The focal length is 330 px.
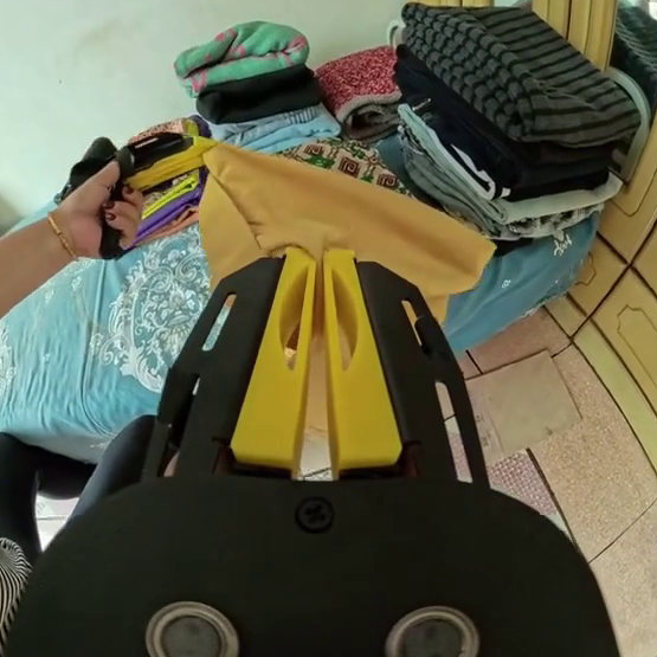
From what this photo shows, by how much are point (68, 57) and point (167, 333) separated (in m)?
1.165

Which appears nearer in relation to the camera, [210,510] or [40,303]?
[210,510]

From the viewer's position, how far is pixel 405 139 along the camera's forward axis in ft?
2.231

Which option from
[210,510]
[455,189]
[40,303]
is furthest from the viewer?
[40,303]

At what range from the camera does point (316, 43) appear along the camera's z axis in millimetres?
972

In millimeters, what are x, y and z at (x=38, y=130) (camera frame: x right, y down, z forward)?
(-1222, -748, 880)

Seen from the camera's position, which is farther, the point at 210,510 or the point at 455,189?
the point at 455,189

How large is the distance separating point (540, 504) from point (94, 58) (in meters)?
2.129

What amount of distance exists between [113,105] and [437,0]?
50.80 inches

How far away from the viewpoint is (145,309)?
72.2 cm

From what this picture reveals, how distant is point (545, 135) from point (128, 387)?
0.892 meters

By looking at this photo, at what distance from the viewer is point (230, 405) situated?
7.1 cm

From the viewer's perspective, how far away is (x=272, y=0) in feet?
2.598

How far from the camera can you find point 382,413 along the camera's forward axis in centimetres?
7.3

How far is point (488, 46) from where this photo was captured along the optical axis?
0.341 meters

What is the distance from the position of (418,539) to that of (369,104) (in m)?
0.966

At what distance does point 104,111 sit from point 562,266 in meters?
1.642

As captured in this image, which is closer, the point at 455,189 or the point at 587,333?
the point at 455,189

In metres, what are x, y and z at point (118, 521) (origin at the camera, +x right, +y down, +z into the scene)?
(-0.035, 0.035, 0.046)

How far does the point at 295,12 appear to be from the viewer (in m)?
0.849

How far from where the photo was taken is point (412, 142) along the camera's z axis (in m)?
0.671

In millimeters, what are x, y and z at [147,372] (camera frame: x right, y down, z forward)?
(-379, 105, 646)

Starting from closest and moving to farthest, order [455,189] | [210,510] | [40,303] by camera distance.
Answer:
1. [210,510]
2. [455,189]
3. [40,303]
